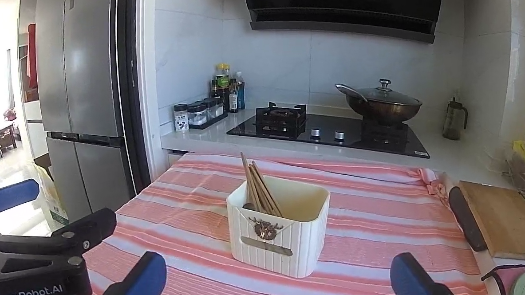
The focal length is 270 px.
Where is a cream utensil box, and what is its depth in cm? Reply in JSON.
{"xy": [287, 245], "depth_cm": 43.1}
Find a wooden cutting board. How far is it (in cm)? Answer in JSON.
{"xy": [504, 230], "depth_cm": 42.1}
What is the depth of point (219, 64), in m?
1.321
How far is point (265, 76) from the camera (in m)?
1.388
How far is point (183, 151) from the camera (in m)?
1.013
